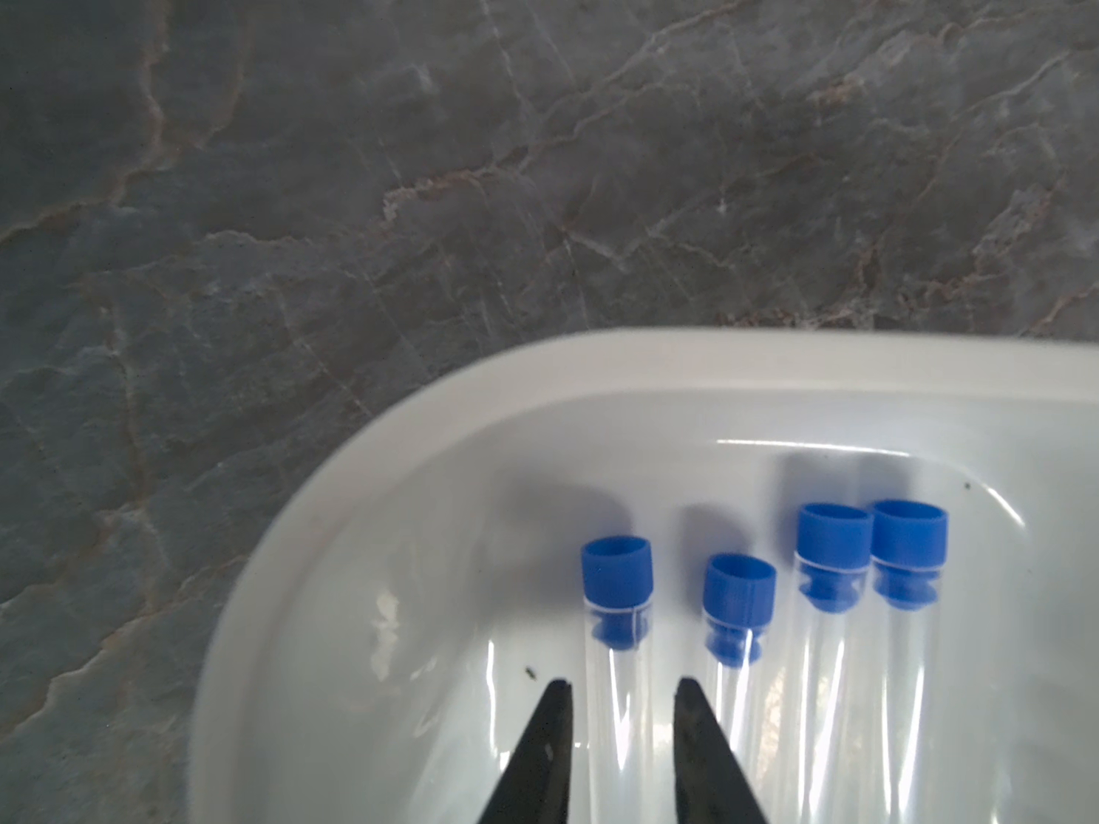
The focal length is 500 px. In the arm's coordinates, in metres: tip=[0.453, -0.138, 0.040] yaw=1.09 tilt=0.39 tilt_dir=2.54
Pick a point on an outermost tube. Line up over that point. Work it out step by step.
Outermost tube: pixel (622, 737)
Spot straight below the gripper: (613, 653)
Offset right in the image ≈ 0.002 m
Offset up in the image ≈ -0.021 m
Image right, in the arm's axes = (cos(yaw), sin(yaw)) = (cos(1.09), sin(1.09)) = (0.462, 0.887)
Image up, in the arm's axes = (-sin(yaw), cos(yaw)) = (-0.887, 0.462)
Move = offset right * image right + offset up * image up = 0.002 * (0.462, 0.887) + (-0.021) * (-0.887, 0.462) = (0.020, -0.008) m
Goal = tip + move = (0.453, -0.138) + (0.020, -0.008) = (0.473, -0.146) m
Distance to move = sqrt(0.020^2 + (-0.008)^2) = 0.022 m
Lined up to begin with (within 0.02 m)? 0.022 >= 0.02, so no
